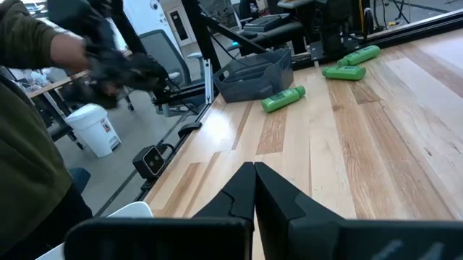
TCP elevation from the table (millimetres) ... 162
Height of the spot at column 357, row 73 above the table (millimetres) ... 17
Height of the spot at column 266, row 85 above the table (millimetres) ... 29
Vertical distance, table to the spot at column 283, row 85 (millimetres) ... 16
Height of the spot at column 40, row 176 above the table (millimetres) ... 74
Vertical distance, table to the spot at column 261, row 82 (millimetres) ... 41
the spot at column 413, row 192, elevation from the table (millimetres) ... 0
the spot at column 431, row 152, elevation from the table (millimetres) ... 0
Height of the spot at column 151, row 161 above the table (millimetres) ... 34
